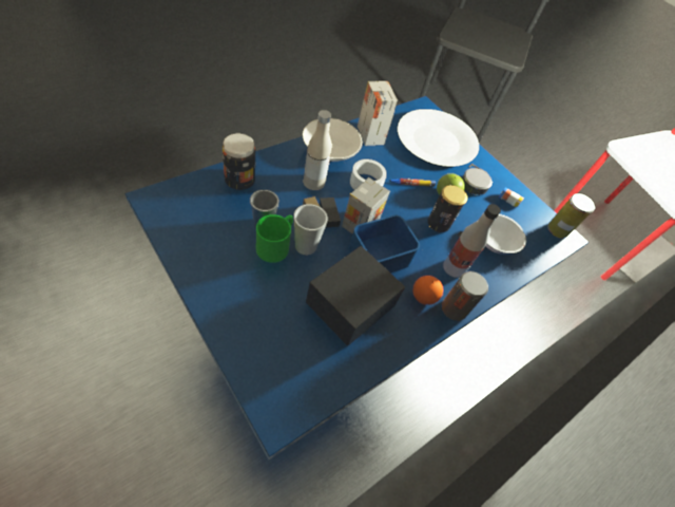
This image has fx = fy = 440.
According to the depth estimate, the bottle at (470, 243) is 101 cm from the camera.
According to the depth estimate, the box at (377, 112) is 126 cm from the camera.
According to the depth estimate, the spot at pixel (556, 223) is 123 cm from the camera.
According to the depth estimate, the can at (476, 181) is 129 cm from the camera.
